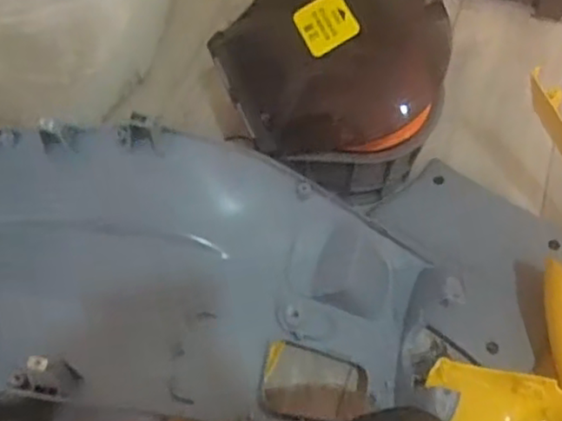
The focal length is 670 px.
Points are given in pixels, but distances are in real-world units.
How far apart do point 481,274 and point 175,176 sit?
1.373ft

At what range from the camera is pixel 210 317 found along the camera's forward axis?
2.354ft

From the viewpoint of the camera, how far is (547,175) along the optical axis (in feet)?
3.112

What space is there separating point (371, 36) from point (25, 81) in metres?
0.476

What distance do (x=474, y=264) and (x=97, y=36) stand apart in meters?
0.618

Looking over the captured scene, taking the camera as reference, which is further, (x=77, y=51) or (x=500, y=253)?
(x=77, y=51)

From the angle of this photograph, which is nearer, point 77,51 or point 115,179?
point 115,179

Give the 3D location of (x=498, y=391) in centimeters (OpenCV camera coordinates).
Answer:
(24.6, 20.6, 73.7)

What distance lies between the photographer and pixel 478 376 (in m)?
0.747

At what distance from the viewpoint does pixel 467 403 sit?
74.8cm

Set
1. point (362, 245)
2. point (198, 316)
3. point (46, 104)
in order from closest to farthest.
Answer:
point (198, 316) → point (362, 245) → point (46, 104)

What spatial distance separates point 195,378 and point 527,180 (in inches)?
22.17

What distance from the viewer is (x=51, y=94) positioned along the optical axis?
3.185ft

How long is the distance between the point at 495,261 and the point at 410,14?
1.131 feet

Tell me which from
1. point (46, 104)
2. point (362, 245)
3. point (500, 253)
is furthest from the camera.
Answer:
point (46, 104)

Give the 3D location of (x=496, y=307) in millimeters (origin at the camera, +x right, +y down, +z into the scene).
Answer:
(279, 126, 843)

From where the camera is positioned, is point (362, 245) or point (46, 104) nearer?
point (362, 245)

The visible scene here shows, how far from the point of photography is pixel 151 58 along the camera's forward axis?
1098 mm

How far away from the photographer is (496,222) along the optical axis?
901 millimetres

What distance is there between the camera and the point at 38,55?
1009 mm

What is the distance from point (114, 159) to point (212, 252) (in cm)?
15.4

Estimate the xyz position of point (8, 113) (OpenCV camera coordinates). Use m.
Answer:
(-0.374, -0.134, 0.971)

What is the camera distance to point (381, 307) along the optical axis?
0.814 metres
